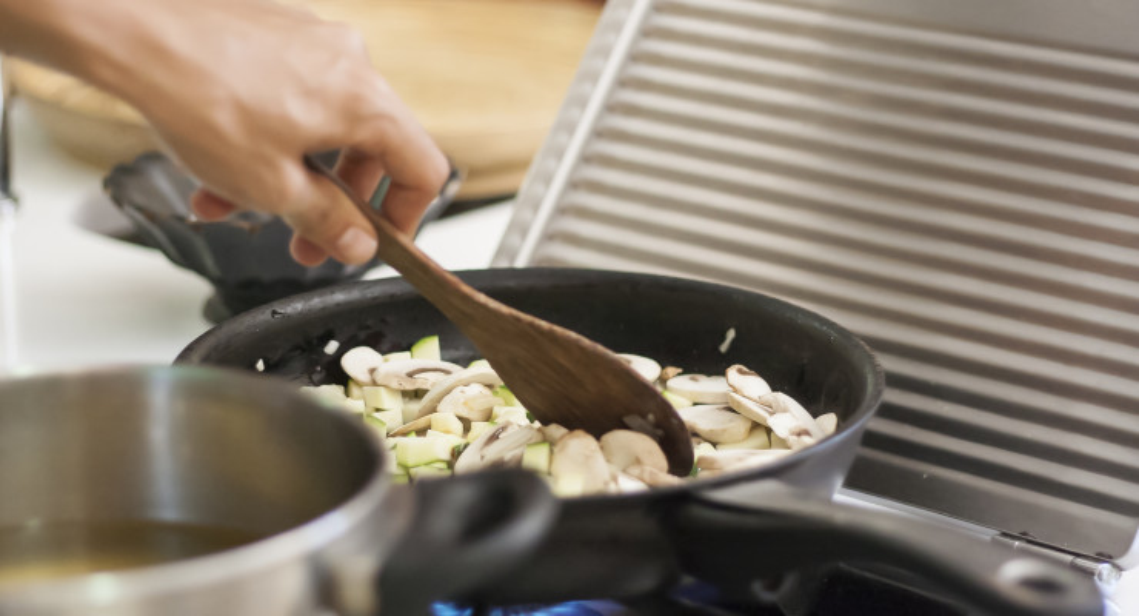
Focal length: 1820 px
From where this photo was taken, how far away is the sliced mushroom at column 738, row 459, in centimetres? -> Roughly 69 centimetres.
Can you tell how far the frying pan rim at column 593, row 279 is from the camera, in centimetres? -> Looks like 78 centimetres.
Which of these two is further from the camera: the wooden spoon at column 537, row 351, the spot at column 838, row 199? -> The spot at column 838, row 199 sits farther back.
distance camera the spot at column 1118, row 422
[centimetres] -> Estimated at 74 centimetres.
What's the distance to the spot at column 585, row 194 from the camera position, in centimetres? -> Depth: 88 centimetres.
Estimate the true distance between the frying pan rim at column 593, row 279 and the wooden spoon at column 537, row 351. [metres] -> About 0.09 metres apart.
